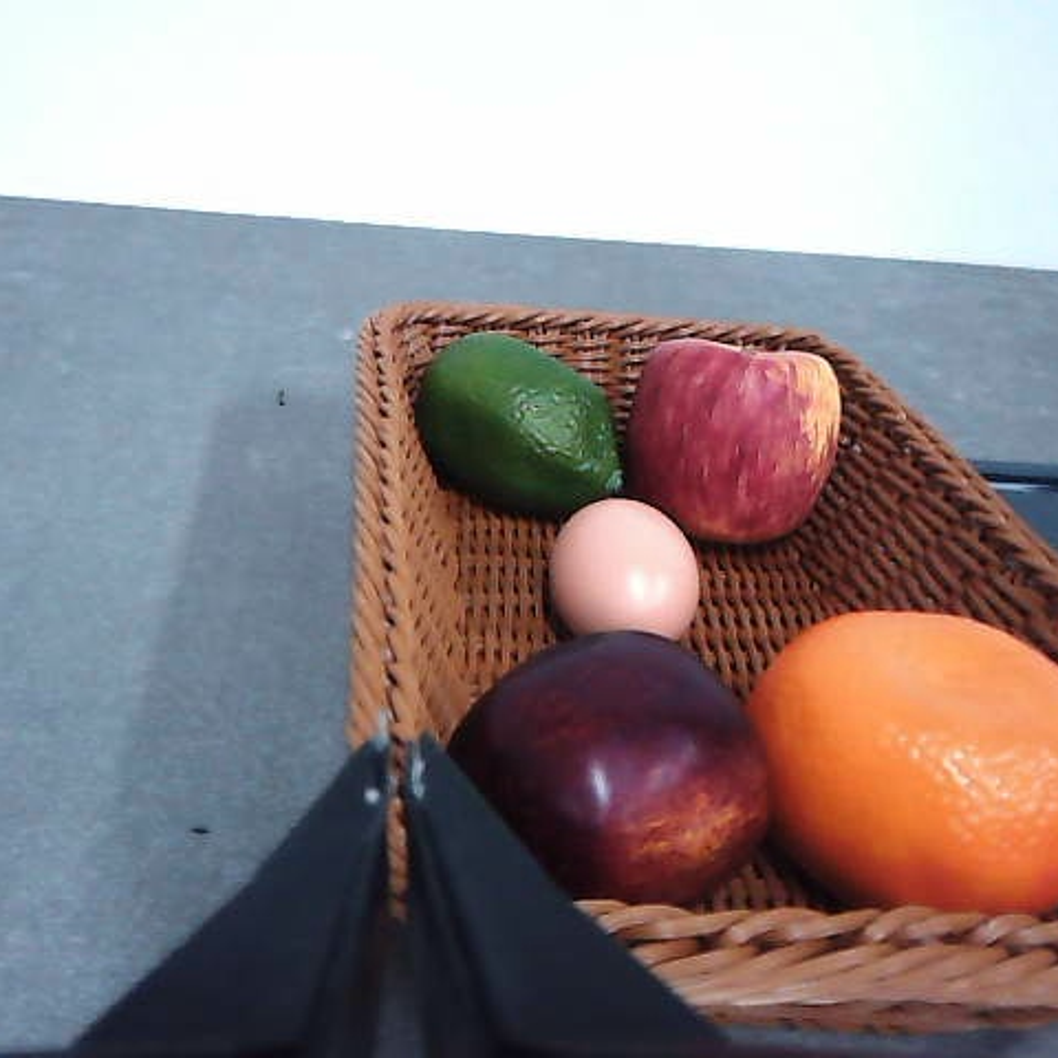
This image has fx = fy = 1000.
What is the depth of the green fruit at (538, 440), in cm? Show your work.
Real size ≈ 8.0 cm
Opposite edges: (425, 377), (617, 484)
Size in pixels = √((617 - 425)² + (484 - 377)²) = 220 px
Depth = focal length × real size / size in pixels = 1000 × 8.0 / 220 = 36.4 cm
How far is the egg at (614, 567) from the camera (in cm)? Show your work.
Real size ≈ 4.3 cm
Opposite edges: (549, 564), (697, 571)
Size in pixels = √((697 - 549)² + (571 - 564)²) = 148 px
Depth = focal length × real size / size in pixels = 1000 × 4.3 / 148 = 29.1 cm
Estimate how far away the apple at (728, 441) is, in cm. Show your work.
Real size ≈ 6.9 cm
Opposite edges: (627, 429), (834, 455)
Size in pixels = √((834 - 627)² + (455 - 429)²) = 209 px
Depth = focal length × real size / size in pixels = 1000 × 6.9 / 209 = 33.0 cm
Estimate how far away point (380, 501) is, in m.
0.28
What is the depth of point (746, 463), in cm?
33.0
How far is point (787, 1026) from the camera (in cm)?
20.6
